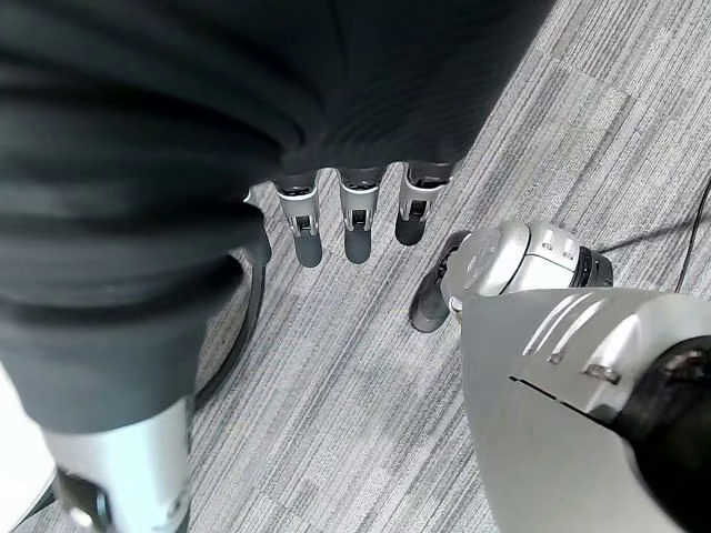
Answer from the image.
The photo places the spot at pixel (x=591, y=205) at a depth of 22.3 in.
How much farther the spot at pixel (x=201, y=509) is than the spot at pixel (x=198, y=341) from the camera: 23.0 in.
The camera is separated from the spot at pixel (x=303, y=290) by 24.0 in.
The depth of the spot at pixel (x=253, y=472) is 25.1 in.
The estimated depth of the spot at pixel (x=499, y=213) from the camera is 22.8 in.
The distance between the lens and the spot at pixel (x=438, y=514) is 24.1 in.
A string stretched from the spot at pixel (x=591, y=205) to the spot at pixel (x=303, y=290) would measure 19.3 in.
